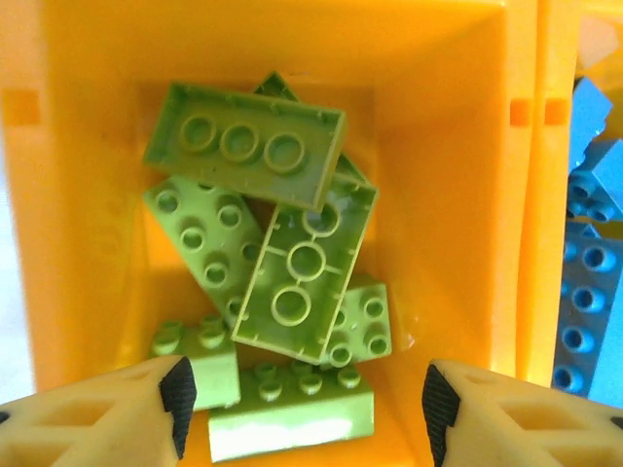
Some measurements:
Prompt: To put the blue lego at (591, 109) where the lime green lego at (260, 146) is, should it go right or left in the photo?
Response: left

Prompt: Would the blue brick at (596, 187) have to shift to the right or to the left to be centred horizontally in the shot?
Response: left

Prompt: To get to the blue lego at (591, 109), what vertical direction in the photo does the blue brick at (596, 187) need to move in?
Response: up

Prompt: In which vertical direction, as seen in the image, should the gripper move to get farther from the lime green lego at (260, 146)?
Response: down

